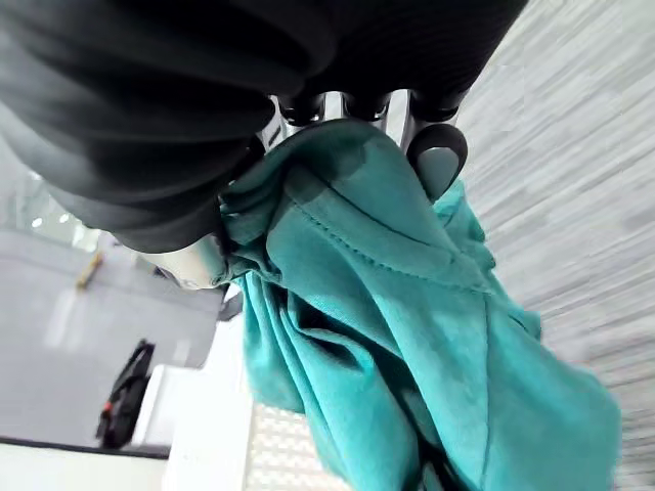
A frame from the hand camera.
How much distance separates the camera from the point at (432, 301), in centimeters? 7.4
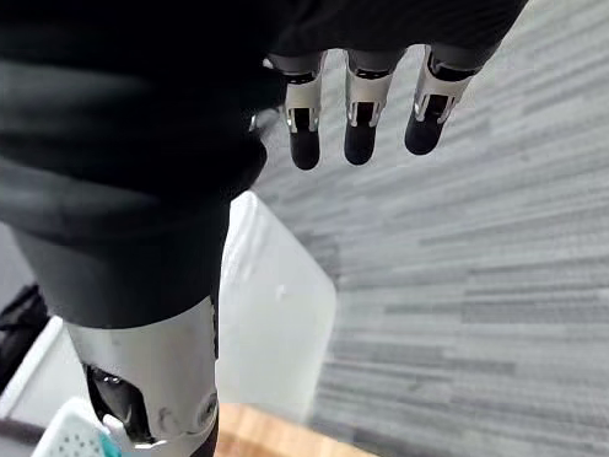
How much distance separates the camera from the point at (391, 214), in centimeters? 127.5
